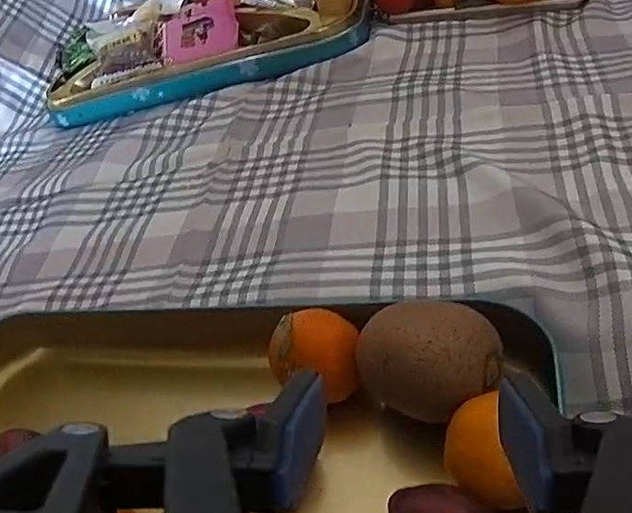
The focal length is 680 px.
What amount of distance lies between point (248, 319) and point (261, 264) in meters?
0.044

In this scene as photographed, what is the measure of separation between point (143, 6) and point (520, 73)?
38.6 centimetres

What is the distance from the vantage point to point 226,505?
74mm

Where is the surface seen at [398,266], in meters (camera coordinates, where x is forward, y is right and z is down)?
(0.325, 0.039, 0.005)

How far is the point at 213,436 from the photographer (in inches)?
3.67

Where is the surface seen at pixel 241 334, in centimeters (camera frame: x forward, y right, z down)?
(32.8, -3.6, 3.8)

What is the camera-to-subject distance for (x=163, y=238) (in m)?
0.406

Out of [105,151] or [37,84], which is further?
[37,84]

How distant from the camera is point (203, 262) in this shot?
376 mm

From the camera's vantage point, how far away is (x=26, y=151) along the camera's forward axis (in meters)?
0.578

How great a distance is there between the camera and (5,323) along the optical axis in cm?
35.7

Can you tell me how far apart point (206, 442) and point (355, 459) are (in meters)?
0.197

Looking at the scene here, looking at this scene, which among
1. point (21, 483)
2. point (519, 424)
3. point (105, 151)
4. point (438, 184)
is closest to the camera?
point (21, 483)

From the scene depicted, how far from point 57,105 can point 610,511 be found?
59.7 cm

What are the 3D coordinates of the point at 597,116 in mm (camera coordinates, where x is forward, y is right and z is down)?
(368, 163, -82)

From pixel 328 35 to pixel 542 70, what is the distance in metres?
0.173

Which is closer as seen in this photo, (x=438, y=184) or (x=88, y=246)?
(x=438, y=184)

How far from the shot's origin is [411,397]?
0.261 m

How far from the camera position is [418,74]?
475 mm

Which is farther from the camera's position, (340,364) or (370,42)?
(370,42)

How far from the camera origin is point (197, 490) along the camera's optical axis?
0.077m

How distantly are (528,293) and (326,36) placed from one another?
30.5 centimetres

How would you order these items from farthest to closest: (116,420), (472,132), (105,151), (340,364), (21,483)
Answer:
(105,151) → (472,132) → (116,420) → (340,364) → (21,483)
